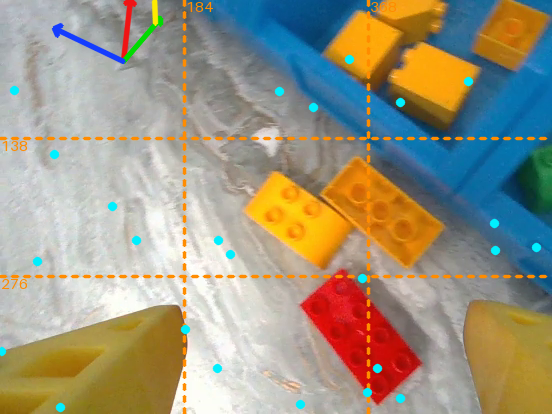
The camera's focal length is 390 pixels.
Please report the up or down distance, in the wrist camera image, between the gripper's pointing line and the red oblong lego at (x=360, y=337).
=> down: 9.2 cm
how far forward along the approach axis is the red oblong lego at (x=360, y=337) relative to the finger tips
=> about 7.8 cm
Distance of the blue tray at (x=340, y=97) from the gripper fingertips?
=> about 13.9 cm
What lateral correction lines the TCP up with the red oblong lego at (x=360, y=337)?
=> right: 2.0 cm
